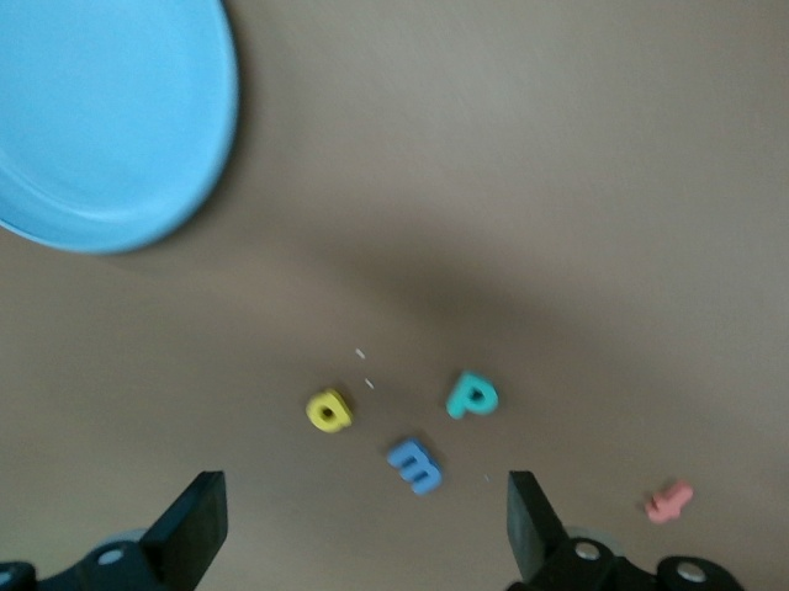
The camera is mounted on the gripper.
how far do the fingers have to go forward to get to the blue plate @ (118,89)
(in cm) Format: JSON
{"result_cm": 12.1}
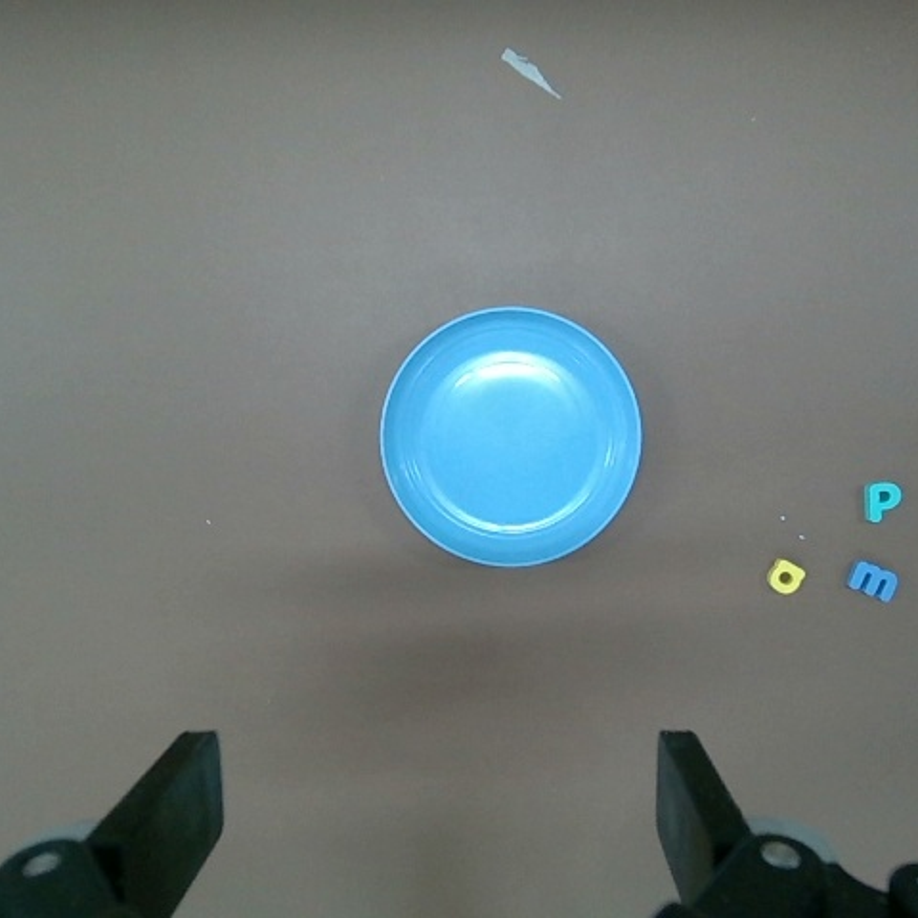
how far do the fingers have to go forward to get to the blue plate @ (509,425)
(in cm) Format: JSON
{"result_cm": 42.0}
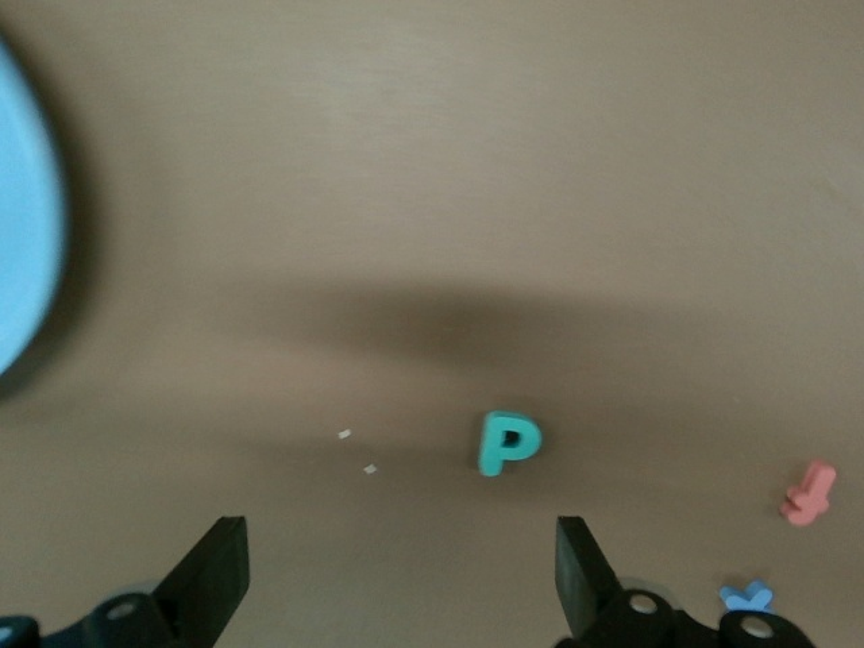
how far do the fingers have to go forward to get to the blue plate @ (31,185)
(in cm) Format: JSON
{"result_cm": 5.1}
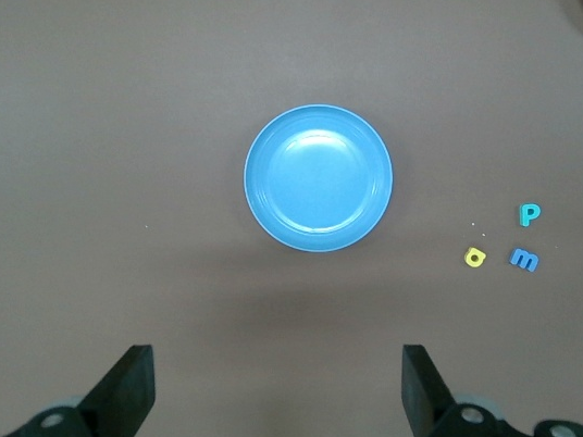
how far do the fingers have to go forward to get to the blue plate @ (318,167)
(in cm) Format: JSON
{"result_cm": 42.1}
